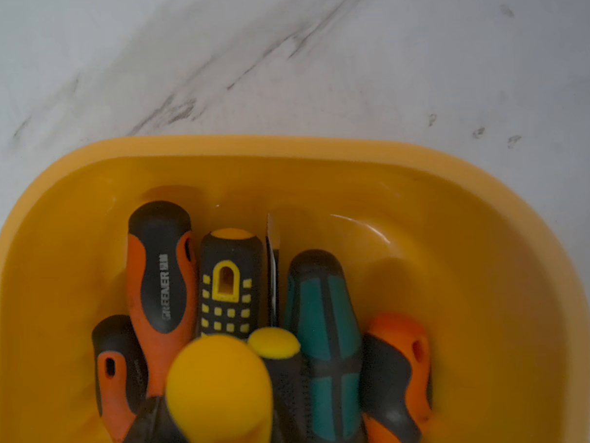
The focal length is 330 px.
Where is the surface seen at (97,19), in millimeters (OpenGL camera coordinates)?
(-101, 98, -151)

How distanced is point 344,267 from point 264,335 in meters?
0.051

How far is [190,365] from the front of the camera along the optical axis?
70 mm

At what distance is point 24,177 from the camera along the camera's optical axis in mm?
148

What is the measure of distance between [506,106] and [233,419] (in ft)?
0.511

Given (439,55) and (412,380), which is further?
(439,55)

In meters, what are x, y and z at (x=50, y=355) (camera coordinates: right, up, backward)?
(-0.093, -0.048, -0.107)

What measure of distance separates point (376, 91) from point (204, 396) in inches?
5.35

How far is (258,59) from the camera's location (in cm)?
15.5

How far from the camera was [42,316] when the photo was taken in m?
0.102

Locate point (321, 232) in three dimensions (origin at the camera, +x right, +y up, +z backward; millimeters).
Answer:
(10, -5, -150)

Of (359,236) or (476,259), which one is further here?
(359,236)

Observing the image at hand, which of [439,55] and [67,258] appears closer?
[67,258]

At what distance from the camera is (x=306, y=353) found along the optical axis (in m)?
0.122

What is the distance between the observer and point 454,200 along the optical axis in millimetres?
94

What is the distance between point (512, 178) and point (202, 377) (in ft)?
0.481

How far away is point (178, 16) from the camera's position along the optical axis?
153mm

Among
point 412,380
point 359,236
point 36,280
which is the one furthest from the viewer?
point 359,236

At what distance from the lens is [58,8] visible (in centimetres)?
15.0

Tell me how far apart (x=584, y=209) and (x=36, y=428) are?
0.226 metres

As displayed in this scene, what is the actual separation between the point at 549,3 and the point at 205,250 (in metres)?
0.164

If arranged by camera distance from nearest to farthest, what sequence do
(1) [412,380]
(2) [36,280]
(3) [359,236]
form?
(2) [36,280] < (1) [412,380] < (3) [359,236]

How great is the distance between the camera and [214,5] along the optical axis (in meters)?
0.154
